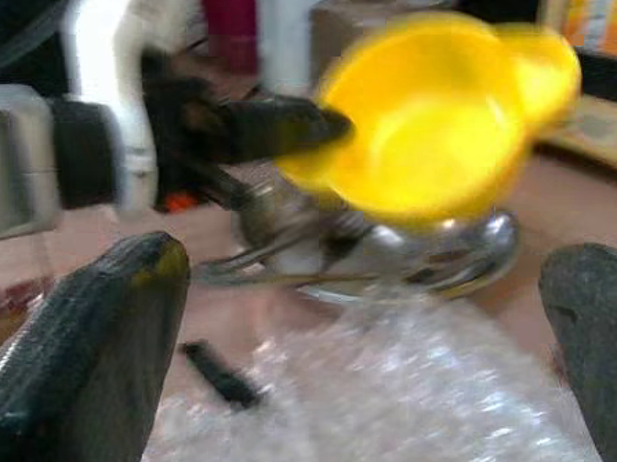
Estimate depth: pixel (492, 272). Report lengths in mm. Leave out the unit.
Answer: 284
Which one is deeper in the image, pixel (395, 179) or pixel (435, 381)?
Answer: pixel (395, 179)
How far is pixel (551, 306) from me, looking through this camera in mm? Leave out the unit.
Answer: 98
What's the depth to pixel (42, 178) in mm? Leave out the unit.
Answer: 206
Say how far pixel (395, 179) is from pixel (492, 272). Report lengths in mm. Leave out the unit.
Answer: 69
Find the real distance, not the image one, between pixel (613, 35) and pixel (42, 178). Report lengths in mm. Leave out the unit.
Answer: 371
Estimate how far from the lens pixel (329, 122) is. Report lengths in mm. Leave out the unit.
Answer: 280
How much distance separates the camera from pixel (613, 35) in mm? Leave out the unit.
Answer: 376
